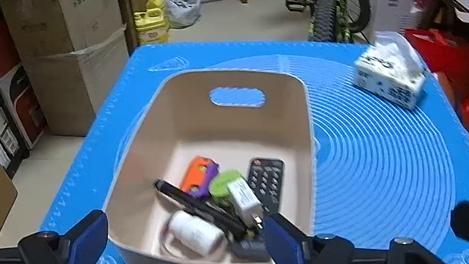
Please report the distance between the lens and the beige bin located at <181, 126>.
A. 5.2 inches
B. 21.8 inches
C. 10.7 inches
B. 21.8 inches
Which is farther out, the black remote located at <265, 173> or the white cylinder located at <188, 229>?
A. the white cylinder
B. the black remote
B. the black remote
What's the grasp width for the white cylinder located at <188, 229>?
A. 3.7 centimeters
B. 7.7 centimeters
A. 3.7 centimeters
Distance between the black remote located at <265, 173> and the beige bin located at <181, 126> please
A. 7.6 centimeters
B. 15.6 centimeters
B. 15.6 centimeters
